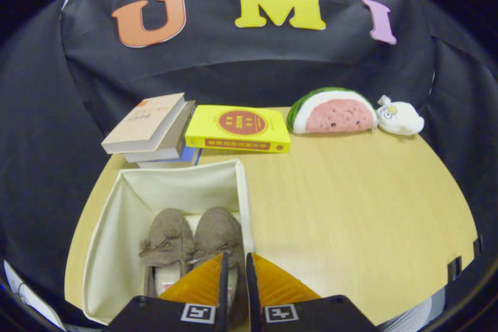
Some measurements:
Give me the depth of the yellow book. In cm, please. Reply in plain English.
Roughly 48.8 centimeters from the viewpoint.
Whats the length of the yellow book
In cm, please. Reply in plain English.
Roughly 26.7 centimeters at its longest.
